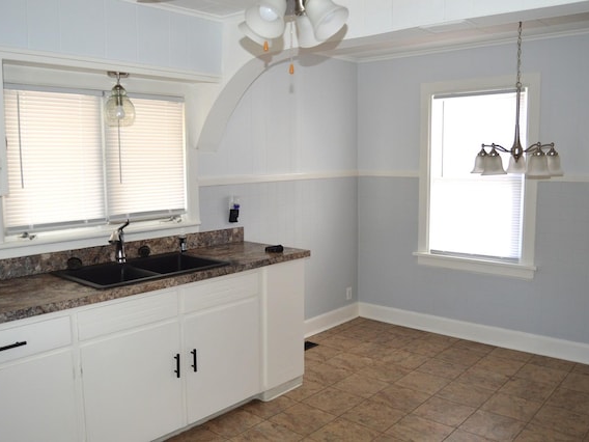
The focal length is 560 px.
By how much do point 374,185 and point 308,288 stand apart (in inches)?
47.7

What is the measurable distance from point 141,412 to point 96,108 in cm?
176

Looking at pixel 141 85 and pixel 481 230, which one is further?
pixel 481 230

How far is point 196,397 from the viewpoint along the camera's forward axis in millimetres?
3212

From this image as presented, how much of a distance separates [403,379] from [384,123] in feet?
7.67

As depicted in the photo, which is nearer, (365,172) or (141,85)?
(141,85)

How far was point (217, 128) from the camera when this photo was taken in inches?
151

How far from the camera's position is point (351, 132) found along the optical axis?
5306 millimetres

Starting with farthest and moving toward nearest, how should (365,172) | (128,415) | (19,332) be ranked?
(365,172) → (128,415) → (19,332)

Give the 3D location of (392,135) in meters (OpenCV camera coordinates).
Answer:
(0.90, -0.78, 5.17)

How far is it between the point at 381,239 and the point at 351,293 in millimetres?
597

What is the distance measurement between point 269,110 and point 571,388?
2.98 meters

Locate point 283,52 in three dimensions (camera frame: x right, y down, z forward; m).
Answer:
(-0.07, -1.06, 3.53)

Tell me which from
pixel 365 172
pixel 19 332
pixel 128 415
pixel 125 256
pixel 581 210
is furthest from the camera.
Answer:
pixel 365 172

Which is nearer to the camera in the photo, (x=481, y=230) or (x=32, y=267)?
(x=32, y=267)

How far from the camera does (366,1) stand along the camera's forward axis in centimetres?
301

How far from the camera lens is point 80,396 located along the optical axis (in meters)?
2.67

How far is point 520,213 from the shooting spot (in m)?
4.52

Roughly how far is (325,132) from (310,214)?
2.44 feet

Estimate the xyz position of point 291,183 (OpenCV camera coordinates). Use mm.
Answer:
(-22, -315, 4695)

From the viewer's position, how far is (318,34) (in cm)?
203

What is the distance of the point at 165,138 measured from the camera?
12.3 feet

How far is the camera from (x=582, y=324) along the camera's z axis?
14.1 ft
